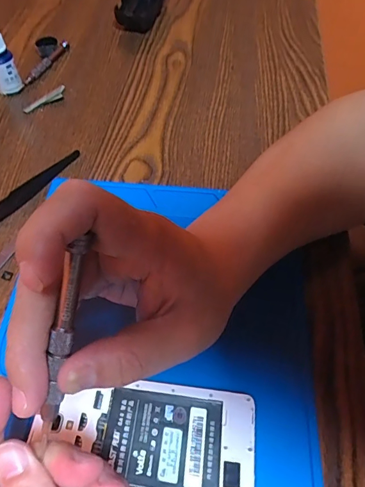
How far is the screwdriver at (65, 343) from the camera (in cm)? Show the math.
Opposite edges: (81, 236), (39, 457)
Real size across the line of sight: about 9.1 cm
Apparent size = sqrt((81 - 39)^2 + (457 - 236)^2) = 225 px
Focal length: about 390 px
Distance from the camera = focal length * real size / apparent size = 390 * 9.1 / 225 = 15.8 cm
